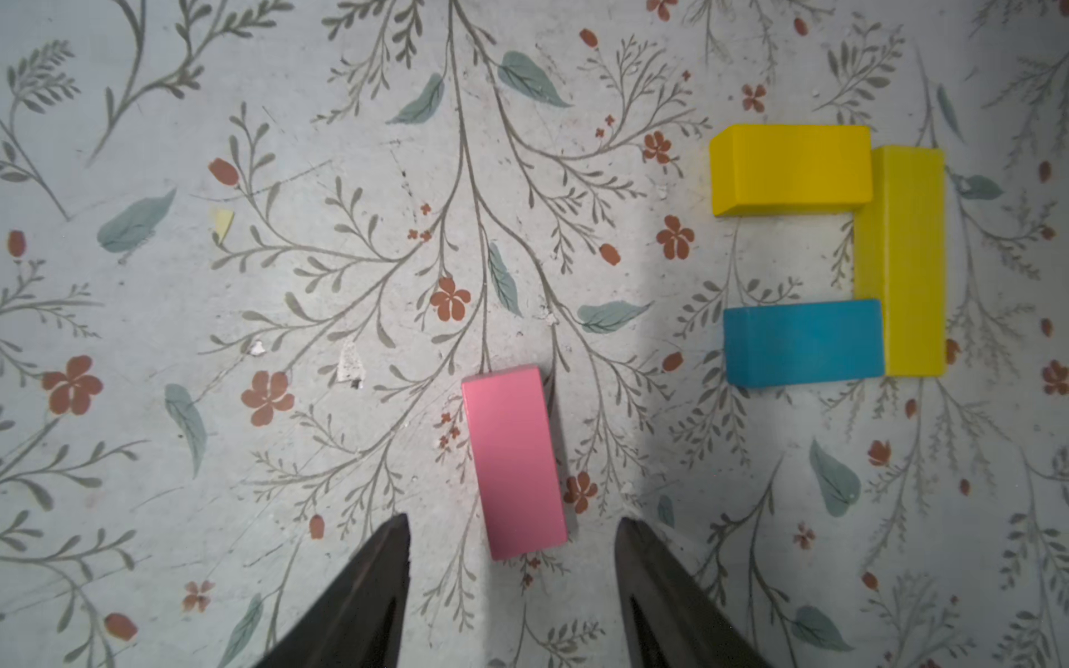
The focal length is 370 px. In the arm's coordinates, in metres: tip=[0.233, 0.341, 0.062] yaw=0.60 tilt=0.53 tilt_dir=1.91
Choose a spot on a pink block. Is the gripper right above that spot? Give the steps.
Pink block: at (514, 462)
Going straight down, the gripper lands at: (505, 485)
Error right in the image ≈ 0.002 m
Error up in the image ≈ 0.007 m
Image right, in the arm's axes = (cos(yaw), sin(yaw)) = (cos(0.60), sin(0.60)) = (0.825, 0.565)
Image up, in the arm's axes = (-sin(yaw), cos(yaw)) = (-0.565, 0.825)
Move = error right · image right + error up · image up = 0.002 · (0.825, 0.565) + 0.007 · (-0.565, 0.825) = (-0.002, 0.007) m
Target = tip + move = (0.233, 0.341) + (-0.002, 0.007) = (0.231, 0.348) m
Distance to move = √((-0.002)² + 0.007²) = 0.007 m
Lined up (within 0.02 m)? 0.007 < 0.02, so yes
